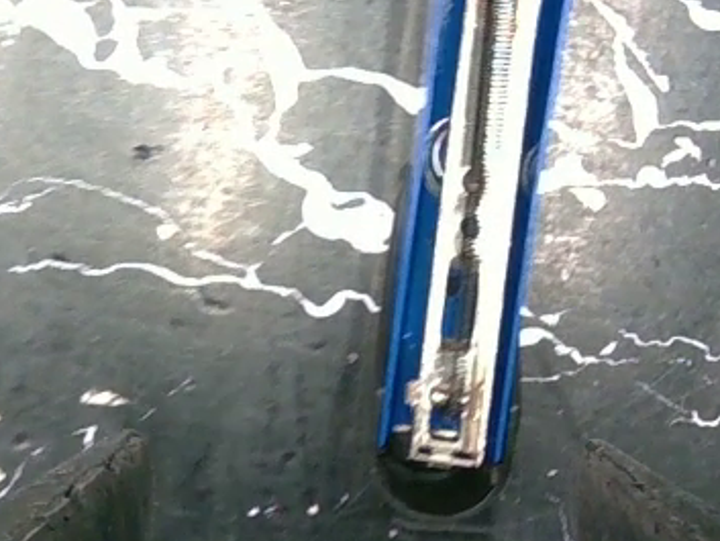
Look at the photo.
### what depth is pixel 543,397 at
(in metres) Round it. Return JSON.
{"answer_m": 0.18}

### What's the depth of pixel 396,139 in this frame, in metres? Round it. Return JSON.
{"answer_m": 0.18}

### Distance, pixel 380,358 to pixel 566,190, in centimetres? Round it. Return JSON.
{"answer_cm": 5}

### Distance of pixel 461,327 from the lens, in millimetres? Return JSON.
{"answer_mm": 171}

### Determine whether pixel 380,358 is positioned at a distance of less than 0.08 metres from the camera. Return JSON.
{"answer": false}

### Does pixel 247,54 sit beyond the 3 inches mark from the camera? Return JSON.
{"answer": true}

